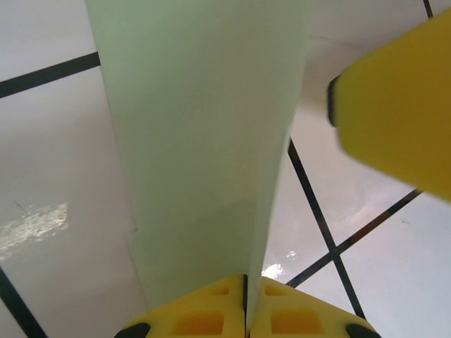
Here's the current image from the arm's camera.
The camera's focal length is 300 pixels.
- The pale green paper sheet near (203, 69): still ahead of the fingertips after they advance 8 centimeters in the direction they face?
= No.
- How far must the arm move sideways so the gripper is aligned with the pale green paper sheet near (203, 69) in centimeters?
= 1.5 to the left
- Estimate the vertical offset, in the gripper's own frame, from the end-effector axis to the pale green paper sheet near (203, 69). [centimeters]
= 6.0 up
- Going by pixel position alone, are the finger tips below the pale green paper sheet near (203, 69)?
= Yes.
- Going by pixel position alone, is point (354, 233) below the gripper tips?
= No.
